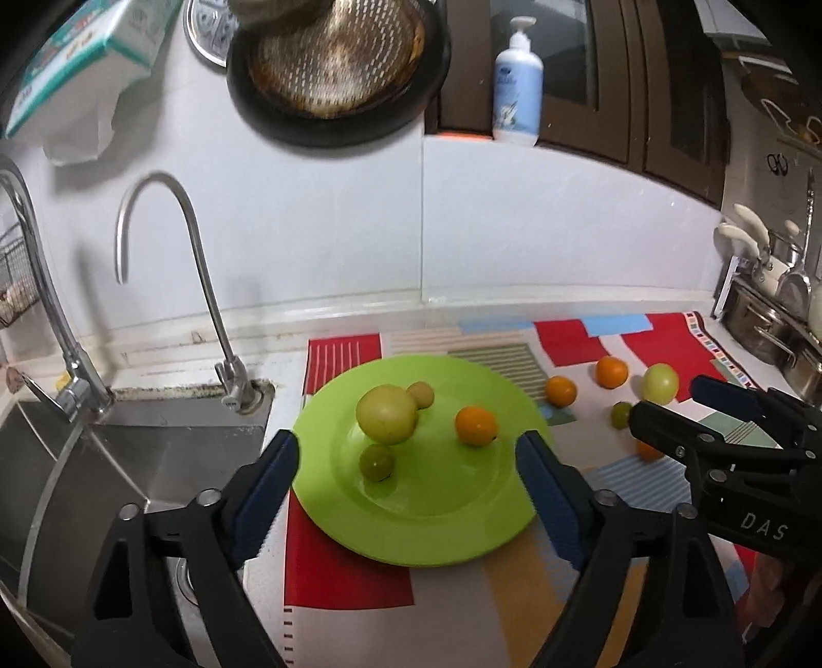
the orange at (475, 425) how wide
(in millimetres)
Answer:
It measures about 36 mm.
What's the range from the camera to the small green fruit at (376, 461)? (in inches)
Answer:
Its depth is about 8.7 in.
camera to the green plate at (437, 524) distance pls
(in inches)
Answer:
7.7 in or so.
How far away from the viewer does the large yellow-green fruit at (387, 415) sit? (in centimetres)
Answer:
Approximately 24.2 cm.
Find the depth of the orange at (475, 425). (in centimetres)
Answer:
The camera is 24.7 cm from the orange at (475, 425).
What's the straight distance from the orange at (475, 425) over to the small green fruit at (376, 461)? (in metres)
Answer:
I'd say 0.085 m.
